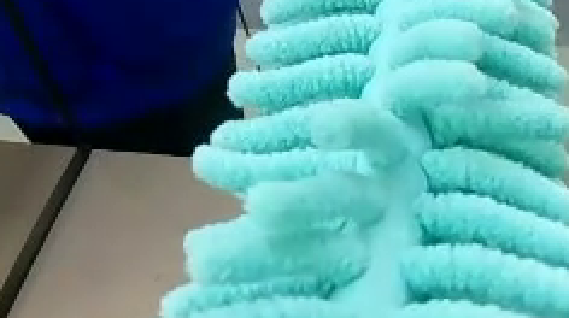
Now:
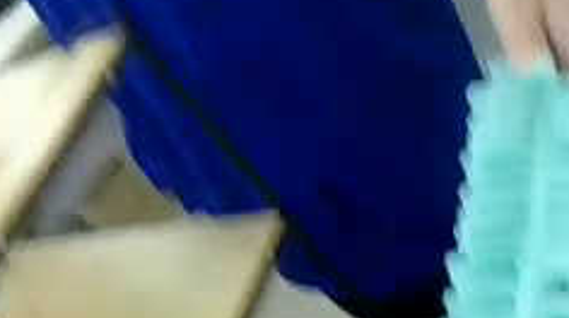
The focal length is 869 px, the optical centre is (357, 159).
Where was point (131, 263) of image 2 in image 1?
out of view
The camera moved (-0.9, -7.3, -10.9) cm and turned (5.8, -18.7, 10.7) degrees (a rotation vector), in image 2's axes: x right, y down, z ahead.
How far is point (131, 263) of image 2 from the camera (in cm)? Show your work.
In image 1: out of view, so can't triangulate
Depth by eye ≈ 69.6 cm
